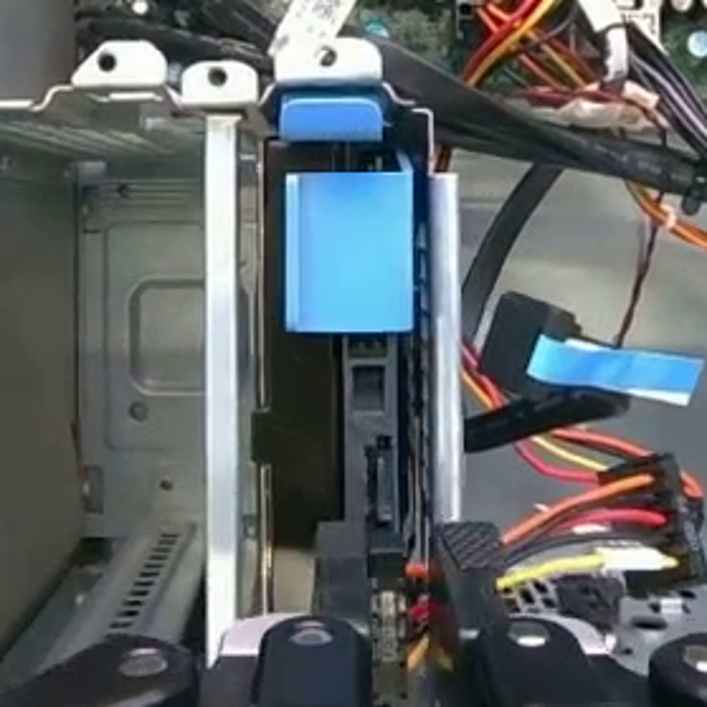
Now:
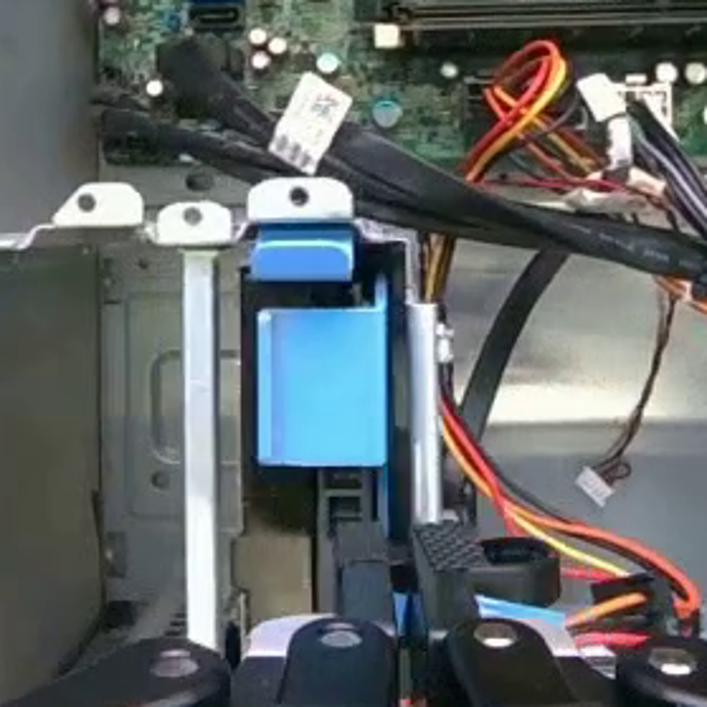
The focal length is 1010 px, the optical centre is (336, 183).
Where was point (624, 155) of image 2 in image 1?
[621, 66]
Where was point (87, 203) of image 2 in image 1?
[107, 63]
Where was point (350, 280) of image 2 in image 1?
[379, 143]
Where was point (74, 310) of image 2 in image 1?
[55, 232]
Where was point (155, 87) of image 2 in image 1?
[141, 6]
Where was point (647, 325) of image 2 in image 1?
[627, 255]
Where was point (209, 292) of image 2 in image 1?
[231, 158]
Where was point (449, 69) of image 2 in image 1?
out of view
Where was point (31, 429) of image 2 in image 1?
[17, 342]
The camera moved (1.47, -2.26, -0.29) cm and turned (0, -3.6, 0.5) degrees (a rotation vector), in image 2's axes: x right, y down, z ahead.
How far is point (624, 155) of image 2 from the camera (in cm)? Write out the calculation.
In image 1: (621, 66)
Lens distortion: small
Corrected for the turn = (621, 66) rotated by (0, 3.6, -0.5) degrees = (690, 61)
Shift in y = 61 − 155 = -94 px
Pixels from centre = 61 − 183 = -122 px
Depth = (focal length × move down − pixels from centre × move ahead) / shift = (1010 × (-2.26) − (-122) × (-0.29)) / (-94) = (-2282.6 − 35.38) / (-94) = -2317.98 / (-94) = 24.7 cm
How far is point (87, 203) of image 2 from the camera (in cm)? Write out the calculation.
In image 1: (107, 63)
Lens distortion: small
Corrected for the turn = (107, 63) rotated by (0, 3.6, -0.5) degrees = (172, 66)
Shift in y = 66 − 203 = -137 px
Pixels from centre = 66 − 183 = -117 px
Depth = (focal length × move down − pixels from centre × move ahead) / shift = (1010 × (-2.26) − (-117) × (-0.29)) / (-137) = (-2282.6 − 33.93) / (-137) = -2316.53 / (-137) = 16.9 cm
